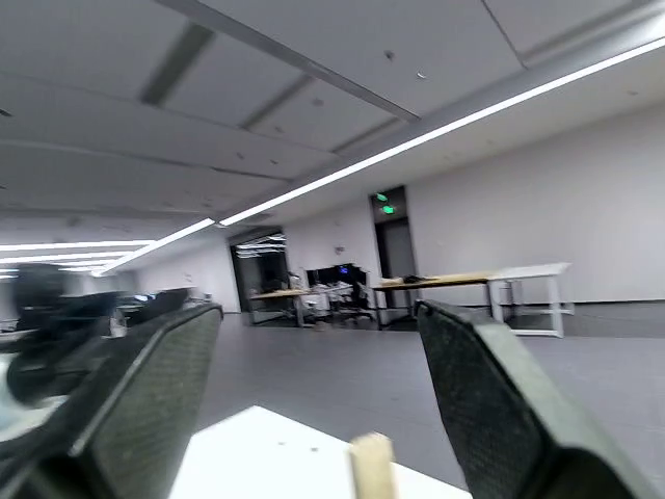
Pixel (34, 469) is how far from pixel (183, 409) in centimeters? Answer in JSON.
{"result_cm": 3.1}
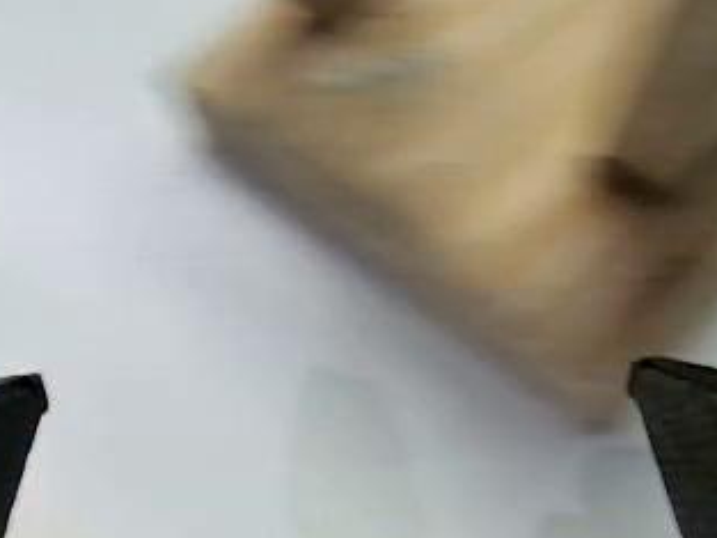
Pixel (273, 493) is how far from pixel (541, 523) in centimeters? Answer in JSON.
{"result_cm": 5.6}
